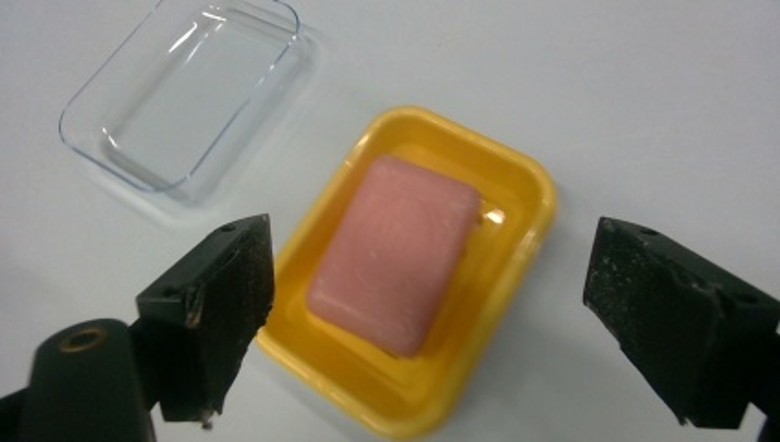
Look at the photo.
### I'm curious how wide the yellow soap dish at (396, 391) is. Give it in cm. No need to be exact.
Somewhere near 9 centimeters.

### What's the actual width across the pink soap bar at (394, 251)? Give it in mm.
Around 51 millimeters, I'd say.

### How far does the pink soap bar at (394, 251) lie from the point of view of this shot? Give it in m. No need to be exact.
Roughly 0.16 meters from the viewpoint.

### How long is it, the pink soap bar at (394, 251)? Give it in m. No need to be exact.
That's around 0.07 meters.

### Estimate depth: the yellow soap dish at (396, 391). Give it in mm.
The depth is 164 millimeters.

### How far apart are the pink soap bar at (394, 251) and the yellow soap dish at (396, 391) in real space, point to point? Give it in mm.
Roughly 58 millimeters in a straight line.

